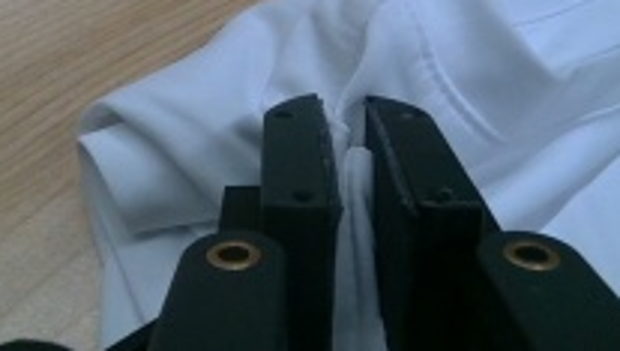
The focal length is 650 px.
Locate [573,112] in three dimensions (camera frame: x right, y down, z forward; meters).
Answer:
(0.052, -0.013, 0.131)

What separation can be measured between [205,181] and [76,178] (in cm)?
3.1

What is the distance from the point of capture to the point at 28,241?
11.5 centimetres

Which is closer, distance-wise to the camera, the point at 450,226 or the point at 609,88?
the point at 450,226

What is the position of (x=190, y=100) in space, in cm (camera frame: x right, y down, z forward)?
(-1.9, -1.2, 10.2)

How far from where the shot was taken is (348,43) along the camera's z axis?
0.372 ft

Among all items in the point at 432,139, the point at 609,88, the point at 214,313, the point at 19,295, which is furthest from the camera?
the point at 609,88

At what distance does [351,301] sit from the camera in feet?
0.291

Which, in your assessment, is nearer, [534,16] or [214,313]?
[214,313]

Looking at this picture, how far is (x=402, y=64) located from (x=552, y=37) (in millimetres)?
49

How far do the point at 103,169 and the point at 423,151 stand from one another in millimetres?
46

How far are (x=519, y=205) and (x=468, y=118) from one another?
0.68 inches

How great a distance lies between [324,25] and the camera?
11.6 cm

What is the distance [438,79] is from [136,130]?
0.172ft

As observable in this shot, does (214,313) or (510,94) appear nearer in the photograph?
(214,313)

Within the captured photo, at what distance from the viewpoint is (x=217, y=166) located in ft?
0.317

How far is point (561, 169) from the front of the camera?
0.124 metres

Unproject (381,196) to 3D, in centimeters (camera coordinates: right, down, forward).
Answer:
(0.9, 0.3, 8.7)

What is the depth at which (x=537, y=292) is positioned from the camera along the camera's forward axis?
66 mm

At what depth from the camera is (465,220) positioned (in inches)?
3.01

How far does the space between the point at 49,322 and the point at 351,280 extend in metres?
0.054

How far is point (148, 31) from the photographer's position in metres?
0.140

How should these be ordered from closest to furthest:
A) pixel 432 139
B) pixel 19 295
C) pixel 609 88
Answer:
pixel 432 139 → pixel 19 295 → pixel 609 88
